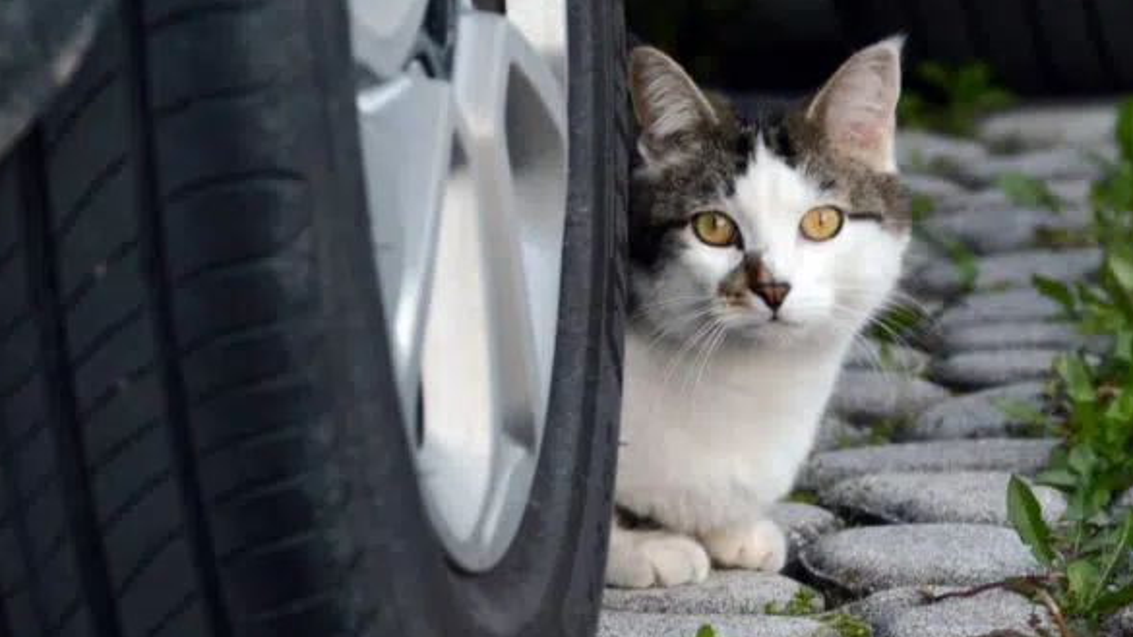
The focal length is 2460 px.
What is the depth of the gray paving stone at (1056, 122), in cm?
524.2
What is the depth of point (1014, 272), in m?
4.234
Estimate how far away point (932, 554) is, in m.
2.812
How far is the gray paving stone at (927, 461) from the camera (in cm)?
328.5
